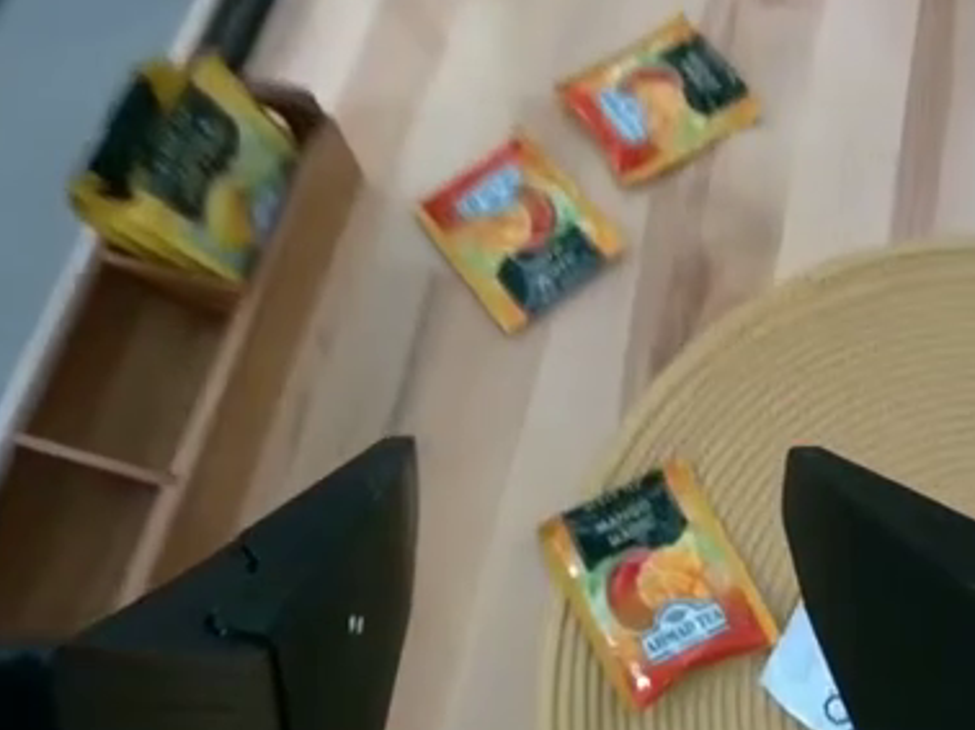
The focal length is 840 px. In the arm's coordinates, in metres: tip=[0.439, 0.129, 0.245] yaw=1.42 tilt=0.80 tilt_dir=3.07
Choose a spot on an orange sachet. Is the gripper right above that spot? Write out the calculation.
Orange sachet: pixel (651, 573)
Spot straight below the gripper: (618, 641)
Gap right in the picture: about 0.014 m
Gap up in the picture: about 0.023 m
Picture right, in the arm's axes = (cos(yaw), sin(yaw)) = (cos(1.42), sin(1.42)) = (0.150, 0.989)
Picture up, in the arm's axes = (-sin(yaw), cos(yaw)) = (-0.989, 0.150)
Move = gap right * picture right + gap up * picture up = 0.014 * (0.150, 0.989) + 0.023 * (-0.989, 0.150) = (-0.021, 0.017) m
New position = tip + move = (0.439, 0.129) + (-0.021, 0.017) = (0.418, 0.146) m
Distance to move = sqrt((-0.021)^2 + 0.017^2) = 0.027 m
Lined up (within 0.02 m)? 0.027 >= 0.02, so no
